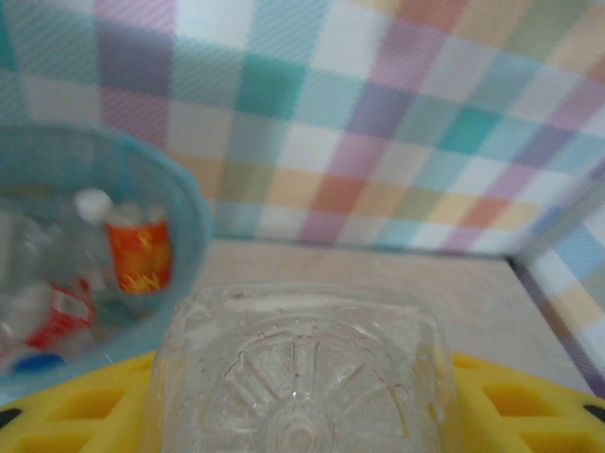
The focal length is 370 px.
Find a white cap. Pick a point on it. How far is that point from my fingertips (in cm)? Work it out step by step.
Where the fingertips would meet: at (300, 368), depth ≈ 9.3 cm
White cap: at (93, 203), depth ≈ 38.0 cm
Ahead = object depth − fingertip depth = 38.0 − 9.3 = 28.7 cm
Right of the fingertips ≈ -21.1 cm
Down from the fingertips ≈ -6.0 cm
Straight-line distance = √(ahead² + right² + down²) = √(28.7² + (-21.1)² + (-6.0)²) = 36.1 cm
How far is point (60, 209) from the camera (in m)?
0.402
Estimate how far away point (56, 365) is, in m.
0.336
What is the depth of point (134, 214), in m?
0.372
